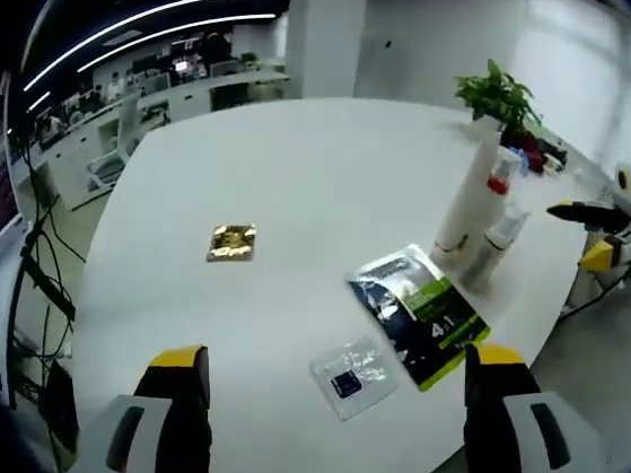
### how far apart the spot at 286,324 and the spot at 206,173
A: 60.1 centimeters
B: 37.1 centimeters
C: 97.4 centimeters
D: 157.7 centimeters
B

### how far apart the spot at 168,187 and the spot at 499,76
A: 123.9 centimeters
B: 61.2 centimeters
A

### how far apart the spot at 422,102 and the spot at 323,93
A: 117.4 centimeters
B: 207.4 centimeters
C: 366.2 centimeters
A

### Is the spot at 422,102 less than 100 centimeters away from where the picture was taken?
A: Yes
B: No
B

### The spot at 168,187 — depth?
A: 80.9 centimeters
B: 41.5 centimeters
B

